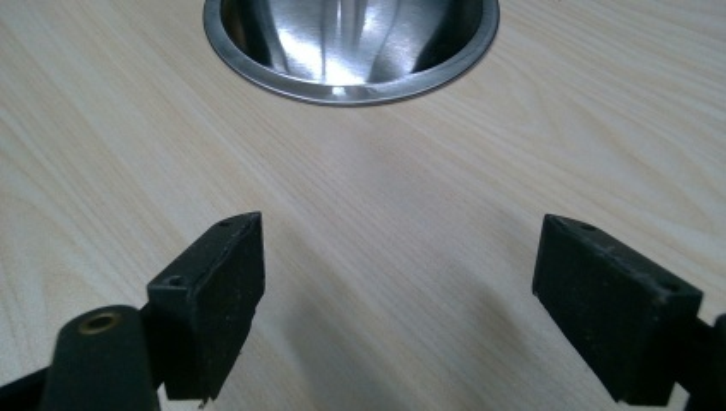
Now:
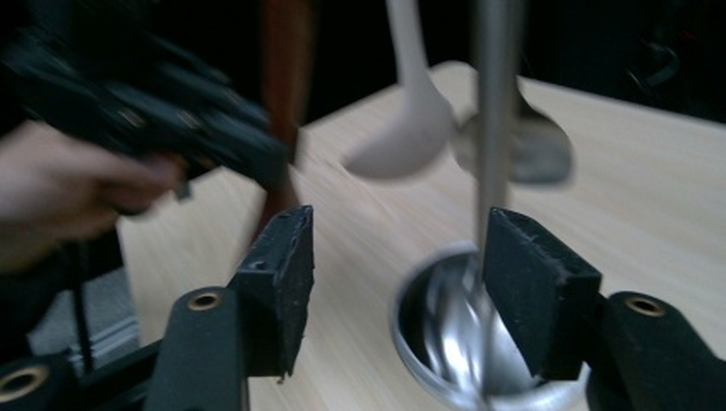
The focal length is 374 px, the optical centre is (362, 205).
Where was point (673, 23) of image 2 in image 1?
out of view
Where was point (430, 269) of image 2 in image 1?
out of view
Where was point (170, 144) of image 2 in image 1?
moved
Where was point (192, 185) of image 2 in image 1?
out of view
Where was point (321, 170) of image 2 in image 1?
out of view
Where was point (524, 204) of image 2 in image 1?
out of view
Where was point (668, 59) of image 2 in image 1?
out of view
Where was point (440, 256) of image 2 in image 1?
out of view
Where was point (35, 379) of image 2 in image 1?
on the gripper
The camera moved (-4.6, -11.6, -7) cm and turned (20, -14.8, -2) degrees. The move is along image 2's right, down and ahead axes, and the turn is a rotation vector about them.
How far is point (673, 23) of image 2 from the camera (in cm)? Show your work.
Same point in image 1: out of view, so can't triangulate
Depth by eye ≈ 132.3 cm
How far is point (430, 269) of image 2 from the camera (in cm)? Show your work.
Same point in image 1: out of view, so can't triangulate
Depth by eye ≈ 31.7 cm
